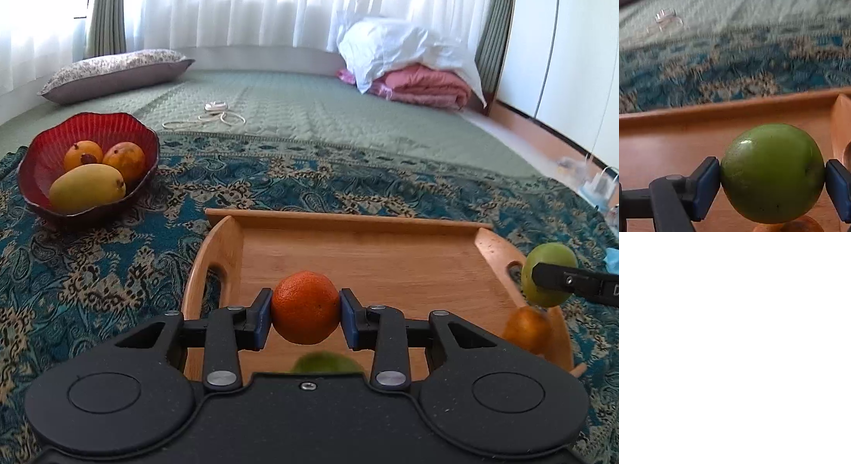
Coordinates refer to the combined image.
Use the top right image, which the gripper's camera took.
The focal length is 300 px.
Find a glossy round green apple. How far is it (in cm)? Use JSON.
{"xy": [772, 173], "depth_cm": 12.2}
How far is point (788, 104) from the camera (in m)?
0.328
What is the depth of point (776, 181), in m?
0.121
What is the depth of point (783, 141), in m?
0.130
